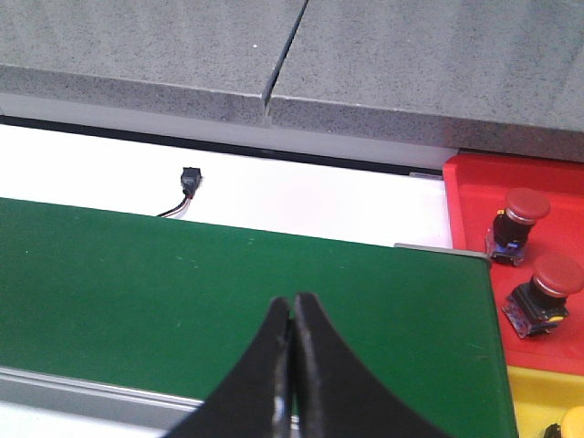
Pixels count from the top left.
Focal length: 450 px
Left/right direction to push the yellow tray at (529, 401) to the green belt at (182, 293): left.
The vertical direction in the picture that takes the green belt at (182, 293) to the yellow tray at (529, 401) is down.
